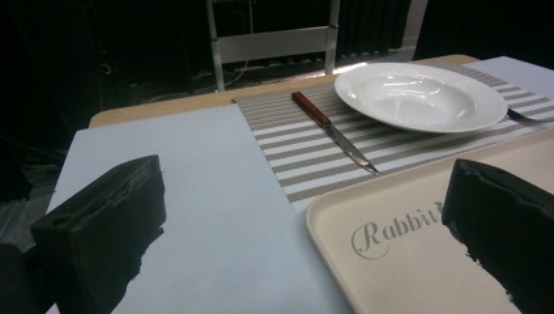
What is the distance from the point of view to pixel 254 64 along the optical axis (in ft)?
7.498

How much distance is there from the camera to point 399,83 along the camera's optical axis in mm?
443

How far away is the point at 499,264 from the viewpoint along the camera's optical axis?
2.79 inches

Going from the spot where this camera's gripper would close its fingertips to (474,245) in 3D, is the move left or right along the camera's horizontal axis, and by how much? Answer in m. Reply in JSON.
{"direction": "right", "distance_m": 0.045}

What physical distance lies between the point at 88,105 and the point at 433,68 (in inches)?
52.73

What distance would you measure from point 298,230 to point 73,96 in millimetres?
1328

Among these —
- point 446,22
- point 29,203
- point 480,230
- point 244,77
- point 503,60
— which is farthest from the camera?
point 244,77

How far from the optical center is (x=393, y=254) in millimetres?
218

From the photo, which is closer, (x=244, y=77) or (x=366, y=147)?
(x=366, y=147)

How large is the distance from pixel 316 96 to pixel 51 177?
130.6 cm

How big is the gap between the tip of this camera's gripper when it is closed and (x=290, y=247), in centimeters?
13.3

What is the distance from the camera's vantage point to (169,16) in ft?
4.732

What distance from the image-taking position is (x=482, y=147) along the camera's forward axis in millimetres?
310

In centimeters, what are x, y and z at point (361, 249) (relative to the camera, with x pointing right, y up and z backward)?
(6.6, -7.2, -22.2)

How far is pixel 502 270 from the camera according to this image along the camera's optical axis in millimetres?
70

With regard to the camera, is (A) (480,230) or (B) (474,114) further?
(B) (474,114)

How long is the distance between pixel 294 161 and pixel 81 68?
1257mm

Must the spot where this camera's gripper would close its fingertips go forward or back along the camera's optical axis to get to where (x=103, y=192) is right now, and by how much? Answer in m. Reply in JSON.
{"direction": "back", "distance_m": 0.045}

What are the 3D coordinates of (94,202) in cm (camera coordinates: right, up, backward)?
(-4.2, -1.0, -6.4)

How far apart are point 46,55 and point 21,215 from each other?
63.0 centimetres

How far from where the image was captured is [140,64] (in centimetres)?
174.5

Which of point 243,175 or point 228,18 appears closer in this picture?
point 243,175

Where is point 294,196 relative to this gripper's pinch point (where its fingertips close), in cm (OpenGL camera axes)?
(0.7, -3.0, -16.0)

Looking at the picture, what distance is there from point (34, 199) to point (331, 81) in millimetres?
1331

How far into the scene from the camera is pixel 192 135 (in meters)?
0.366

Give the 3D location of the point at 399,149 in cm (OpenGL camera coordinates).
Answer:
(14.2, 0.9, -33.0)

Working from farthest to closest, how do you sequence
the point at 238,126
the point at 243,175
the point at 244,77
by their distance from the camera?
the point at 244,77
the point at 238,126
the point at 243,175
